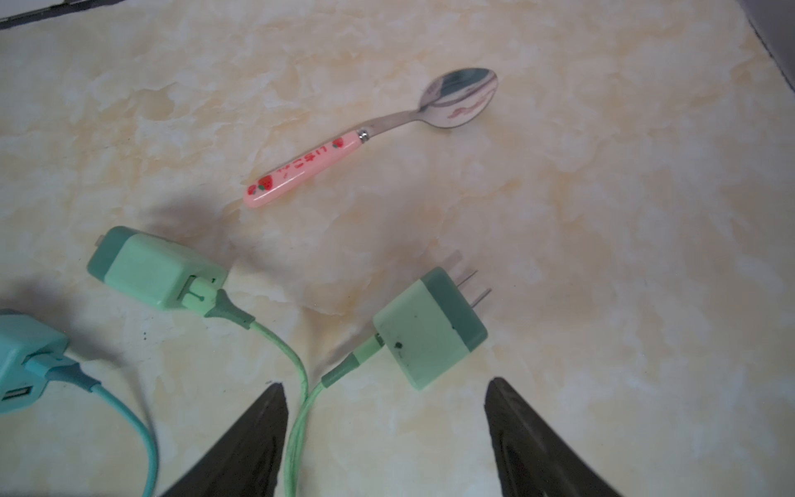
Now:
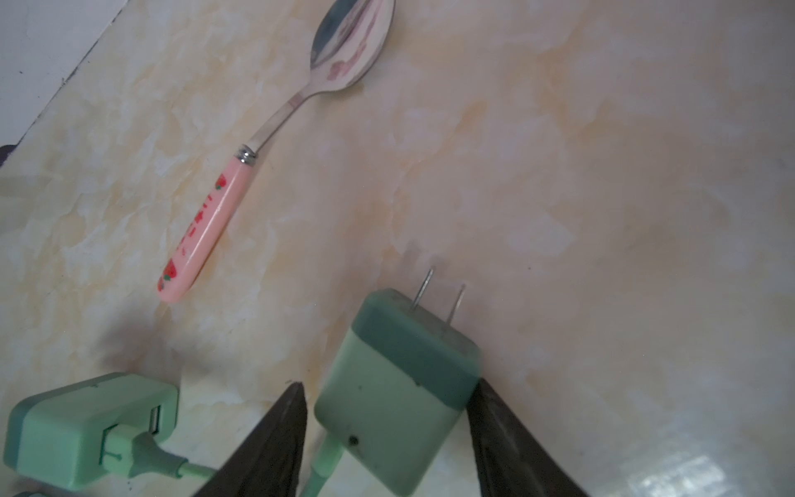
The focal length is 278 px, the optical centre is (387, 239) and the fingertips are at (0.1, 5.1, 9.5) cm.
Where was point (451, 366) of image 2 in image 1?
[476, 327]
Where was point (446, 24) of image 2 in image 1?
[515, 125]
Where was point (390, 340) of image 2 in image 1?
[443, 295]
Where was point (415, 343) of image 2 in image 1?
[459, 303]
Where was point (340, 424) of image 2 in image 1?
[393, 333]
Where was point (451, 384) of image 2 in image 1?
[472, 336]
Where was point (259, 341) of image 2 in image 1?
[314, 263]
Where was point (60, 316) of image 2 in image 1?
[113, 172]
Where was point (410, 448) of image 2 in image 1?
[435, 362]
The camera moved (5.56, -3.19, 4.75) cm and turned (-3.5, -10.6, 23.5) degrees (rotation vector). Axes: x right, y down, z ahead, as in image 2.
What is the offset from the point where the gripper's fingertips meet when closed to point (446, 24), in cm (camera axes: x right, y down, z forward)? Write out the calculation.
In image 1: (515, 125)
Lens distortion: small
With the camera's turn undone = (515, 125) rotated by (3.5, 10.6, -23.5) degrees = (518, 34)
Shift in x = 518 - 446 = 72 px
Pixels from centre = 518 - 387 = 131 px
Depth = (focal length * move right - pixels from centre * move ahead) / shift = (278 * 5.56 - 131 * 4.75) / 72 = (1545.68 - 622.25) / 72 = 923.43 / 72 = 12.8 cm
Right of the camera: about 2.8 cm
Down from the camera: about -9.2 cm
Offset = (right, down, depth) - fingertips = (2.8, -9.2, 12.8) - (0.1, 5.1, 9.5) = (2.7, -14.3, 3.3) cm
If I closed now, would that point be between the fingertips? no
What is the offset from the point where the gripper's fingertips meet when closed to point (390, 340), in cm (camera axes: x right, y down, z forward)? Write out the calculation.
In image 1: (443, 295)
Lens distortion: small
With the camera's turn undone = (443, 295) rotated by (3.5, 10.6, -23.5) degrees = (513, 242)
Shift in x = 513 - 390 = 123 px
Pixels from centre = 513 - 387 = 126 px
Depth = (focal length * move right - pixels from centre * move ahead) / shift = (278 * 5.56 - 126 * 4.75) / 123 = (1545.68 - 598.5) / 123 = 947.18 / 123 = 7.7 cm
Right of the camera: about 0.1 cm
Down from the camera: about 2.6 cm
Offset = (right, down, depth) - fingertips = (0.1, 2.6, 7.7) - (0.1, 5.1, 9.5) = (0.0, -2.5, -1.8) cm
If I closed now, would that point be between the fingertips? no
